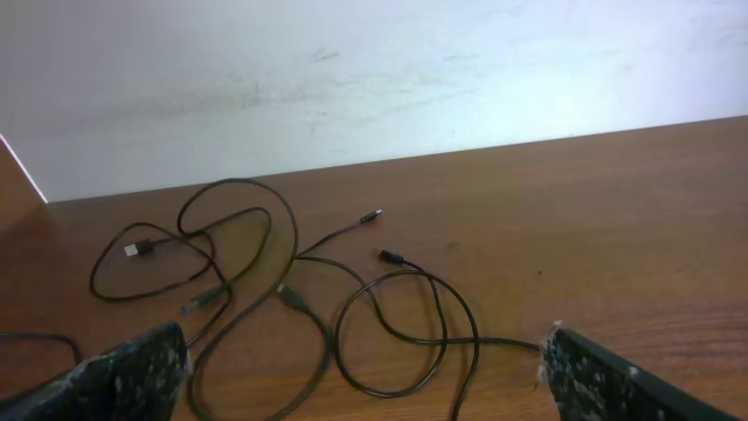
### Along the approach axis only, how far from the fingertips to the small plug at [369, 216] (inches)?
13.7 in

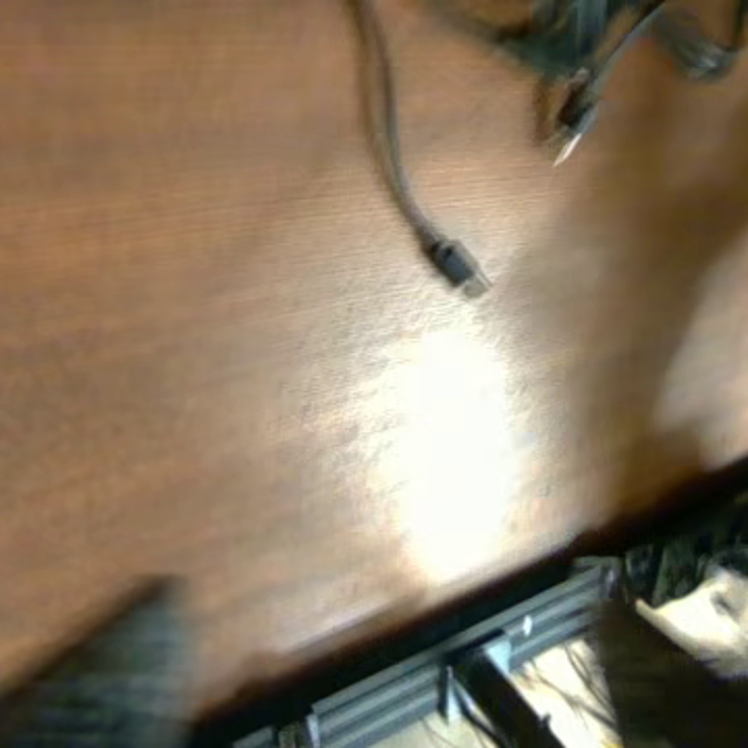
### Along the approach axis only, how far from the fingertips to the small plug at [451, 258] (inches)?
8.9 in

